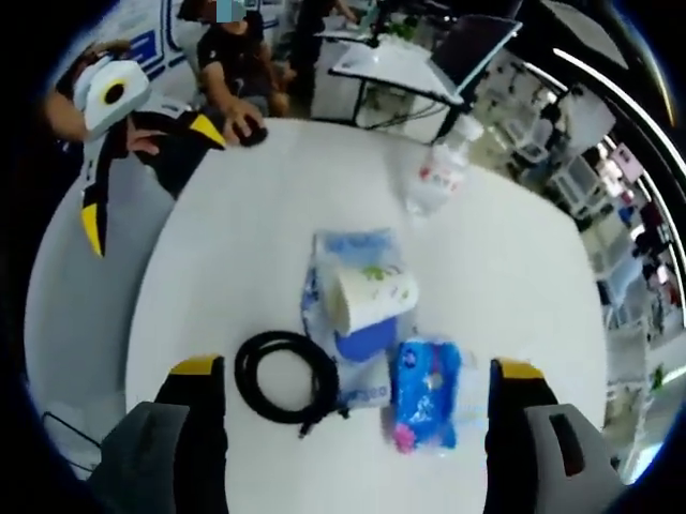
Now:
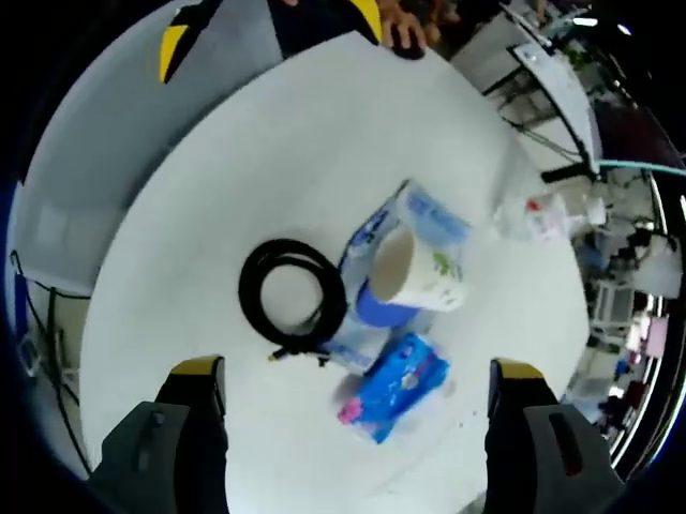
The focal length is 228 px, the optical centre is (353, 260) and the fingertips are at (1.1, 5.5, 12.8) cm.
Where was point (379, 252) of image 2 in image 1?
[328, 301]
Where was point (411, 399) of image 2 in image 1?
[449, 393]
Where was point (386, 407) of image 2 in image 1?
[432, 415]
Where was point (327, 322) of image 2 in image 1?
[326, 382]
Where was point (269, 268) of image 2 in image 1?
[255, 365]
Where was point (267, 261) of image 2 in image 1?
[250, 362]
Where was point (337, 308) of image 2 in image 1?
[328, 367]
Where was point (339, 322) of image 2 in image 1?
[333, 374]
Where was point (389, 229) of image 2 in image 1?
[323, 279]
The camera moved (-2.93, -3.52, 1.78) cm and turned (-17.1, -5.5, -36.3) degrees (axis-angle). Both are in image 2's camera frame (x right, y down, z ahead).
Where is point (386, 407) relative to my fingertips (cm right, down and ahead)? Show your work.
Same point in image 1: (432, 415)
Lens distortion: too large to triangulate
Estimated depth ≈ 21.6 cm
Right of the camera ≈ 3.7 cm
Down from the camera ≈ 16.6 cm
From the fingertips = (right, down, depth) − fingertips = (3.7, 16.6, 21.6) − (1.1, 5.5, 12.8) = (2.6, 11.1, 8.8) cm
Would the fingertips close on that exact spot? no
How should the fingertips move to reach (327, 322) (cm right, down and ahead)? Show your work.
Same point in image 1: (326, 382)
Lens distortion: too large to triangulate
Estimated depth ≈ 21.2 cm
Right of the camera ≈ -2.5 cm
Down from the camera ≈ 6.0 cm
From the fingertips = (right, down, depth) − fingertips = (-2.5, 6.0, 21.2) − (1.1, 5.5, 12.8) = (-3.6, 0.5, 8.4) cm
Would the fingertips close on that exact spot? no
